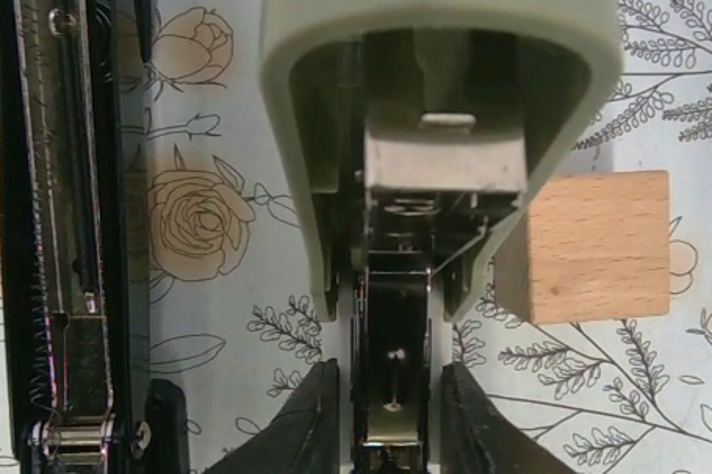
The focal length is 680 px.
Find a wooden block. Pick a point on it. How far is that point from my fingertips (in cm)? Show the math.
Where the fingertips would meet: at (392, 377), depth: about 14.9 cm
Wooden block: at (595, 244), depth: about 13.5 cm
Forward = object depth - fingertip depth = 13.5 - 14.9 = -1.4 cm
Right of the fingertips: about 4.1 cm
Down from the fingertips: about -2.8 cm
Straight-line distance = sqrt(forward^2 + right^2 + down^2) = sqrt((-1.4)^2 + 4.1^2 + (-2.8)^2) = 5.2 cm
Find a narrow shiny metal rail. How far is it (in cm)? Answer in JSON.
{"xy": [399, 365], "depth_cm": 12.5}
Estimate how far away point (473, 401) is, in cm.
11.6
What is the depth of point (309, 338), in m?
0.163
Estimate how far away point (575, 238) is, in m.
0.135
